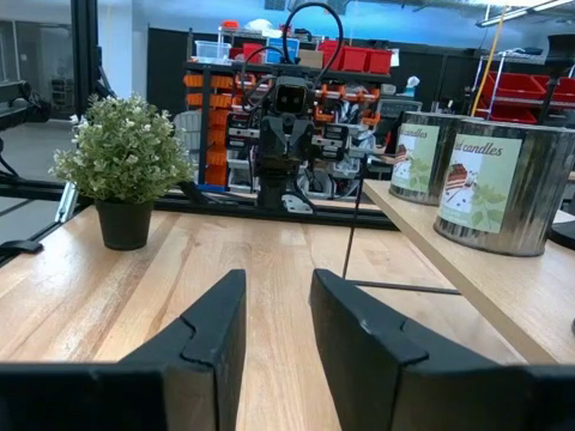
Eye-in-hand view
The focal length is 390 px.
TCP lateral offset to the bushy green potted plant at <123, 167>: 160 millimetres left
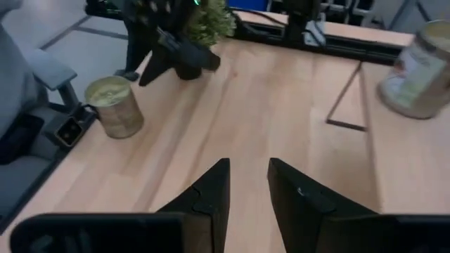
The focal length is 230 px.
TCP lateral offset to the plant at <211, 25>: 37 millimetres left
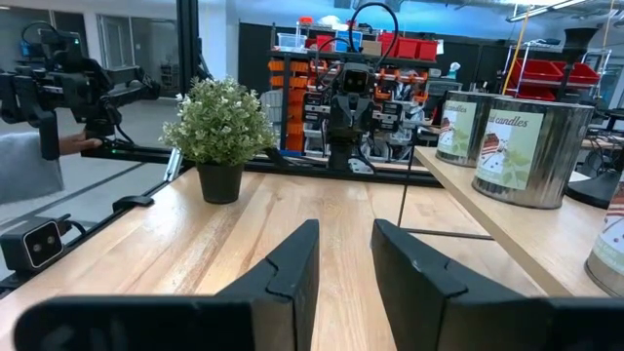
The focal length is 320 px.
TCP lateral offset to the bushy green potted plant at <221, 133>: 157 millimetres left
